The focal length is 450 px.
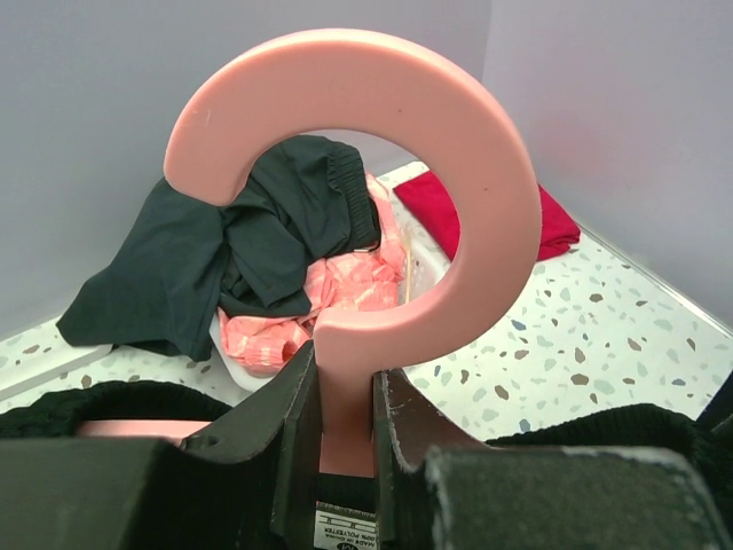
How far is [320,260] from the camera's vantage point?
1.884 feet

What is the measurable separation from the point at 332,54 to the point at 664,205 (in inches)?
27.44

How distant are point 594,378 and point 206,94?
0.570m

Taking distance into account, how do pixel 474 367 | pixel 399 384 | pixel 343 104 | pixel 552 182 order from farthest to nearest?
1. pixel 552 182
2. pixel 474 367
3. pixel 399 384
4. pixel 343 104

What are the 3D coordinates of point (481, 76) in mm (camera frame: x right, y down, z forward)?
(201, -377, 828)

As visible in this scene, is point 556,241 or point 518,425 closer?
point 518,425

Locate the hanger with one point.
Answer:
[487,185]

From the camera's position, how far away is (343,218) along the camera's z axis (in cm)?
58.8

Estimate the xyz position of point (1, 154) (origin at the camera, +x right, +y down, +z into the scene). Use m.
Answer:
(-0.424, -0.142, 0.504)

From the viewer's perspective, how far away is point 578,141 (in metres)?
0.704

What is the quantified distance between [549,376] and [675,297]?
0.250m

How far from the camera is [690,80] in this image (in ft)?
1.752

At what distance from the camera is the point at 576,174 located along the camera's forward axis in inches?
28.94

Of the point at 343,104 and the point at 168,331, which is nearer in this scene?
the point at 343,104

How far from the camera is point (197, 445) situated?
6.8 centimetres

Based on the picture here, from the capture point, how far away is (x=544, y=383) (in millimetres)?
539

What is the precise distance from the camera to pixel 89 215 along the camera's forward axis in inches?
23.69

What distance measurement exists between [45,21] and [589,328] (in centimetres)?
71.6
